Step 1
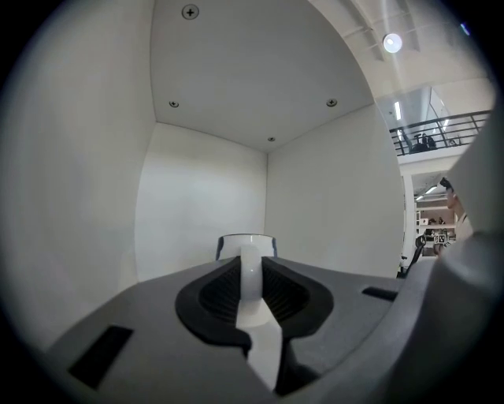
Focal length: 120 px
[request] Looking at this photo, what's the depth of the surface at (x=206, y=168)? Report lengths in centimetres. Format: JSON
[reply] {"result_cm": 21.5}
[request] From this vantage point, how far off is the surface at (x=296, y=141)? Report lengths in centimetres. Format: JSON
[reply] {"result_cm": 21.2}
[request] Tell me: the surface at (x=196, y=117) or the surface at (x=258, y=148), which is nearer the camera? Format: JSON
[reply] {"result": "surface at (x=196, y=117)"}
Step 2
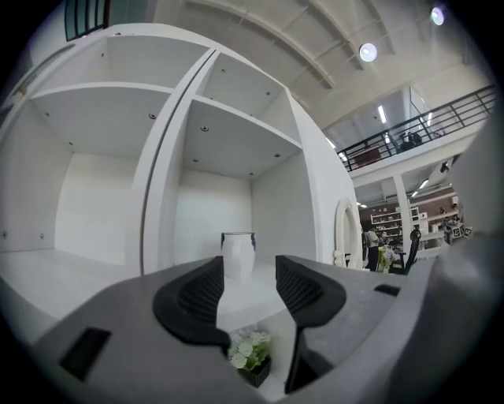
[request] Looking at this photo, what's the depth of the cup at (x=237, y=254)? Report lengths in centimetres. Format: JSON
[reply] {"result_cm": 21.9}
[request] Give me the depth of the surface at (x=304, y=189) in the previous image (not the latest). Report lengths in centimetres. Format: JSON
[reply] {"result_cm": 19.0}
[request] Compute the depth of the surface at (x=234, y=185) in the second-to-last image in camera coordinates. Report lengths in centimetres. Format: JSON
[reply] {"result_cm": 24.2}
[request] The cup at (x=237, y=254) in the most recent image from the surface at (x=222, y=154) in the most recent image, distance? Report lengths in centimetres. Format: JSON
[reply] {"result_cm": 24.1}
